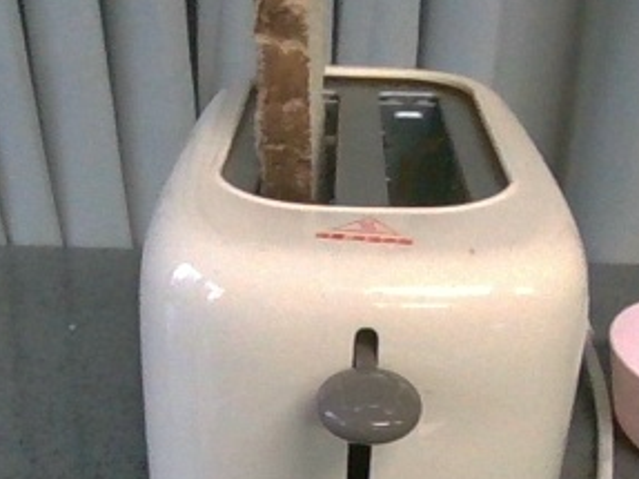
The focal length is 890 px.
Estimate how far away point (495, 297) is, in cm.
21.1
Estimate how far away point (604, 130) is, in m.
0.554
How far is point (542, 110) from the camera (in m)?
0.575
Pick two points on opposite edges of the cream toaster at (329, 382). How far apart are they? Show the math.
Physical size: about 11.3 cm
Endpoints: (143, 382), (575, 382)
Apparent size = 575 - 143 = 432 px
